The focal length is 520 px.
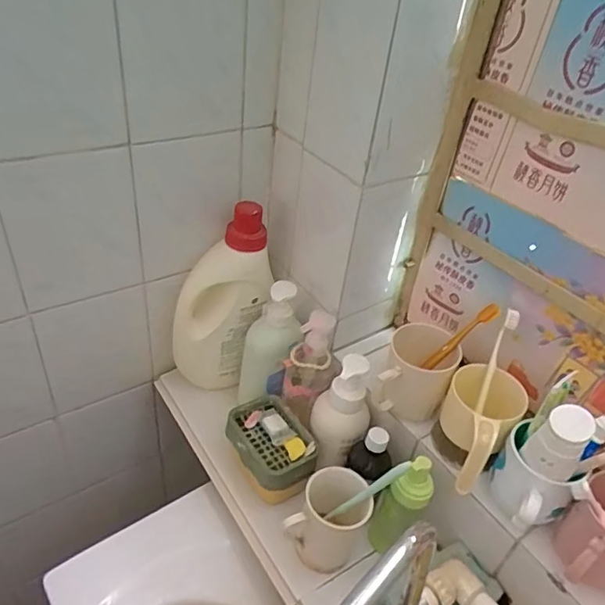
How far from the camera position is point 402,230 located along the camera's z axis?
2.374 ft

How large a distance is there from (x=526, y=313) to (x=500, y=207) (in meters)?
0.129

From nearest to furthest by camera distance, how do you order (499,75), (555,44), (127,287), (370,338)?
(555,44)
(499,75)
(127,287)
(370,338)

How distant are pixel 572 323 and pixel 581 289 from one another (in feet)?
0.138

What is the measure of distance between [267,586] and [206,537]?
0.099 m

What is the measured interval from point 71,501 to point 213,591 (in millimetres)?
376

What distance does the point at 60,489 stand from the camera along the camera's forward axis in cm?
84.8

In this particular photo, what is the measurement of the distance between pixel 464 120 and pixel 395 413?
362 mm

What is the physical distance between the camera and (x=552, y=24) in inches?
19.48

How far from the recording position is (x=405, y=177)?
626 mm

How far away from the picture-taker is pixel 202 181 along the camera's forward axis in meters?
0.718

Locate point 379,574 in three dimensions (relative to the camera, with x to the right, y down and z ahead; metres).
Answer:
(0.052, 0.183, 0.346)

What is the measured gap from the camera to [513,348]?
634 millimetres

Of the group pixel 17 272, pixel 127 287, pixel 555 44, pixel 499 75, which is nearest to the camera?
pixel 555 44

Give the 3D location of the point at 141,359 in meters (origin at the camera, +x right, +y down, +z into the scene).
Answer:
(-0.246, 0.088, 0.785)

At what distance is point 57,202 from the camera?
59.5 centimetres

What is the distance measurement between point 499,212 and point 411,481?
12.78 inches

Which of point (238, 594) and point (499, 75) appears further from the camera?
point (238, 594)

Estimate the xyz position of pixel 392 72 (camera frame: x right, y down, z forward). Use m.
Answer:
(0.091, -0.233, 0.522)

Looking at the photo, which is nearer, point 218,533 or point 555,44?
point 555,44

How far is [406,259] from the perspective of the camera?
28.95 inches

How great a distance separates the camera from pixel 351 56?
1.903 ft

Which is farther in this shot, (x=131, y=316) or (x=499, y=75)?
(x=131, y=316)
